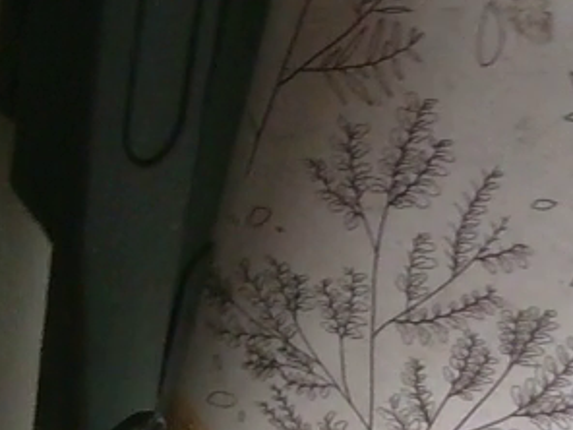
Depth check: which is nearer the camera, point (372,219) or point (442,0)? Use a full sentence.
In the comparison between point (372,219) and point (442,0), the closer to the camera is point (442,0).

delta depth point (415,339) vs point (544,152) (centimeters)? Use a full sentence.
Seen from the camera, point (415,339) lies further off than point (544,152) by about 3.0 cm.

Depth of point (552,221) from the viewer (centimeters)? Use a full sentence.
From the lens, point (552,221) is about 14.1 cm away.

Depth estimate for point (204,413), please. (Unit: centimeters) Use a full sentence.
From where the picture was taken, point (204,413) is about 21.0 cm away.

